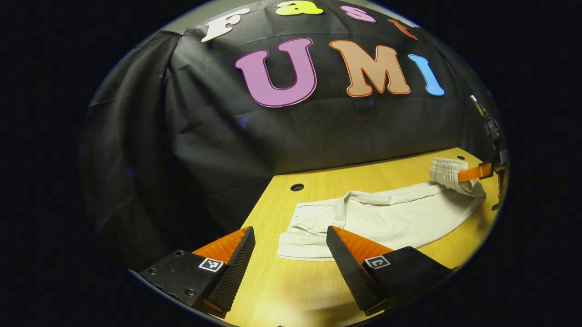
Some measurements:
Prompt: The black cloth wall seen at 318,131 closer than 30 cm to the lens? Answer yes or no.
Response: No

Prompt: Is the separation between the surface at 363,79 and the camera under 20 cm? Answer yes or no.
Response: No

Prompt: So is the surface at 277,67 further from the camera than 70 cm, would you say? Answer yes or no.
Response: No

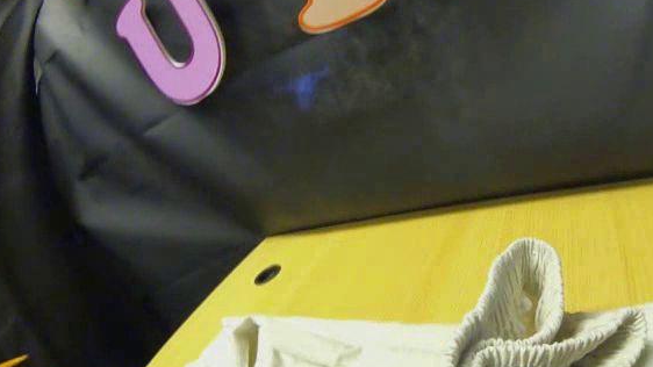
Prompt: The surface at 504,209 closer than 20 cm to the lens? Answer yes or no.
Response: No

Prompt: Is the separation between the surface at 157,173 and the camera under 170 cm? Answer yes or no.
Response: Yes

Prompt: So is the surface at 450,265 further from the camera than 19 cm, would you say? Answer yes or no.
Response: Yes

